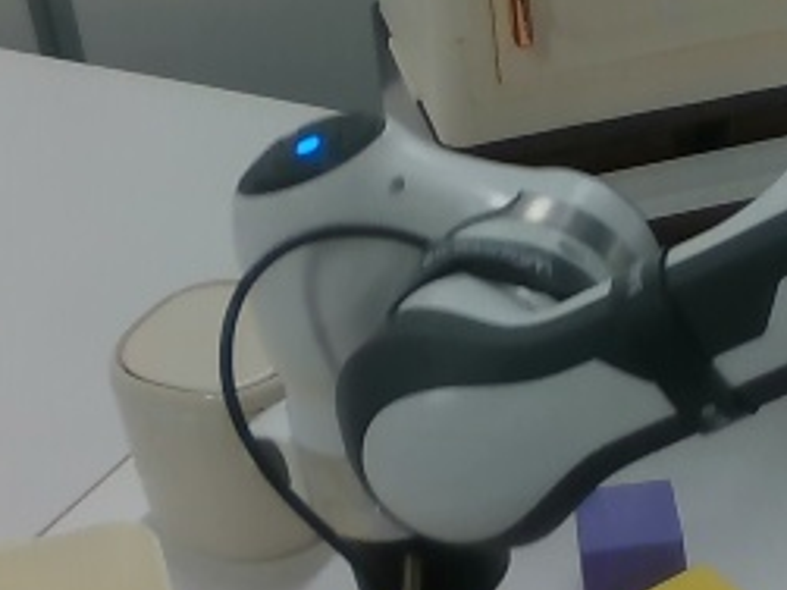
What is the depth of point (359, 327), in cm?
78.9
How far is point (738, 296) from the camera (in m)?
0.646
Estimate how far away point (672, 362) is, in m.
0.660
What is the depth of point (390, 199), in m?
0.772
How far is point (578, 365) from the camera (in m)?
0.669
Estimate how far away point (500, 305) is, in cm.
70.8
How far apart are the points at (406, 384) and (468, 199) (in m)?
0.109
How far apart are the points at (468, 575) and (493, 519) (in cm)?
17.5
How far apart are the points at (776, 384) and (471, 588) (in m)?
0.261
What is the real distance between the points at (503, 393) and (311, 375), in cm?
14.7
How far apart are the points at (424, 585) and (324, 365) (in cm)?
12.8
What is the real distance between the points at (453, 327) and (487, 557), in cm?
20.7
